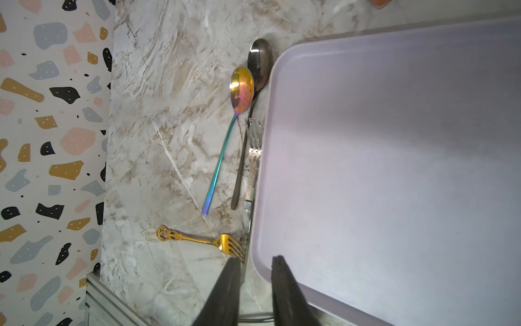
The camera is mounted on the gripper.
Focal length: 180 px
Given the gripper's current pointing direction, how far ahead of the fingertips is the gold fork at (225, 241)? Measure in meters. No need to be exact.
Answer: 0.13 m
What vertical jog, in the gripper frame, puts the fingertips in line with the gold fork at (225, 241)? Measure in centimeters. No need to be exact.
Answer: down: 13 cm
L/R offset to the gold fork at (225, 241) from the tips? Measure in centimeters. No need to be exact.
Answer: left: 5 cm
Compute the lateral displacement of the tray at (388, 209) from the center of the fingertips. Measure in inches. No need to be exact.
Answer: right: 5 in
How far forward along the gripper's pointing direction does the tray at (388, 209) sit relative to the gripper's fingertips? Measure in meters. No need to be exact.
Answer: 0.08 m
